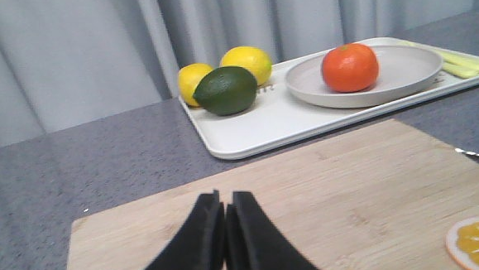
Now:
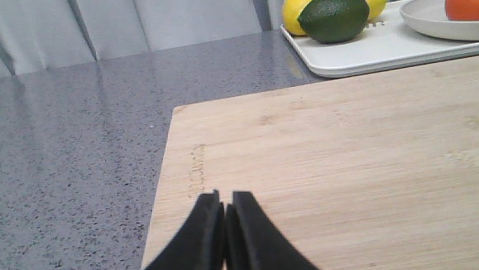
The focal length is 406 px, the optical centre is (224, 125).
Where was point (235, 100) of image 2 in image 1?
[138, 205]
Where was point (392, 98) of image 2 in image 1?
[285, 190]
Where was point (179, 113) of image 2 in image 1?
[79, 229]
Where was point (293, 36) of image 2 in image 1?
[191, 108]
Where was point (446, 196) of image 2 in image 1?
out of view
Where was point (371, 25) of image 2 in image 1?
[261, 90]
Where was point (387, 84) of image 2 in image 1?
[280, 172]
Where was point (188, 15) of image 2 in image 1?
[83, 92]
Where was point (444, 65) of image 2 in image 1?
[326, 144]
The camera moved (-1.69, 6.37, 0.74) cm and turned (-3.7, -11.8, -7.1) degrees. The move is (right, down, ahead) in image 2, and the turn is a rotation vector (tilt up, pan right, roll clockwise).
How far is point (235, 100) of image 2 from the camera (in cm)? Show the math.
Same point in image 1: (138, 205)
Lens distortion: small
Without the rotation = (138, 205) rotated by (3.7, 11.8, 7.1) degrees = (216, 171)
Shift in y = 171 - 100 = 71 px
Pixels from centre = 171 - 125 = 46 px
Depth = (focal length × move down - pixels from centre × move ahead) / shift = (406 × 6.37 - 46 × 0.74) / 71 = (2586.22 - 34.04) / 71 = 2552.18 / 71 = 35.9 cm
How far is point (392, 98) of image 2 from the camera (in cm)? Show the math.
Same point in image 1: (285, 190)
Lens distortion: small
Without the rotation = (285, 190) rotated by (3.7, 11.8, 7.1) degrees = (366, 179)
Shift in y = 179 - 98 = 81 px
Pixels from centre = 179 - 125 = 54 px
Depth = (focal length × move down - pixels from centre × move ahead) / shift = (406 × 6.37 - 54 × 0.74) / 81 = (2586.22 - 39.96) / 81 = 2546.26 / 81 = 31.4 cm
